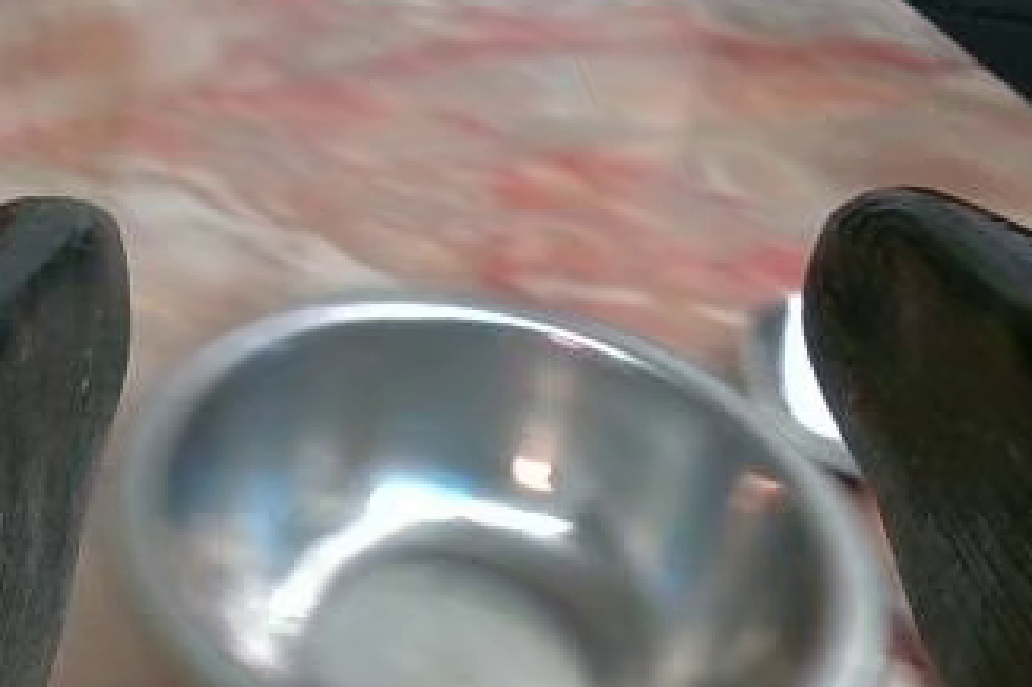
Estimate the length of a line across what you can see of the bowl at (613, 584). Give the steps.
Actual size ≈ 11.6 cm
Opposite edges: (121, 515), (883, 623)
Size in pixels = sqrt((883 - 121)^2 + (623 - 515)^2) = 770 px
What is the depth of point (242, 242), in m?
0.360
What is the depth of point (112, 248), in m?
0.101
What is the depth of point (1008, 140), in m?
0.553
